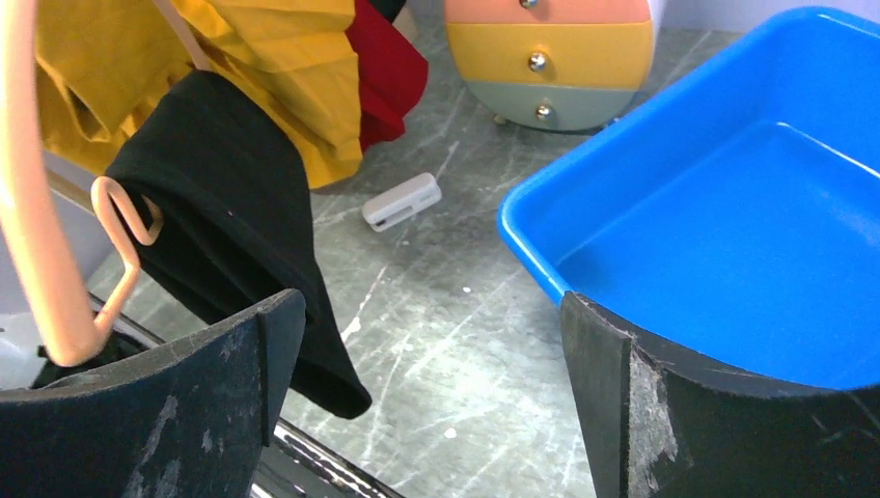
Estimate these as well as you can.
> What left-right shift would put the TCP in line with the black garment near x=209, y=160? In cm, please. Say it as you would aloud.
left: eleven centimetres
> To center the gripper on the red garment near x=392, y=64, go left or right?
left
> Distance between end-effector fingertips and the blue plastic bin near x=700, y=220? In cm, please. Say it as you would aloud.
forty-five centimetres
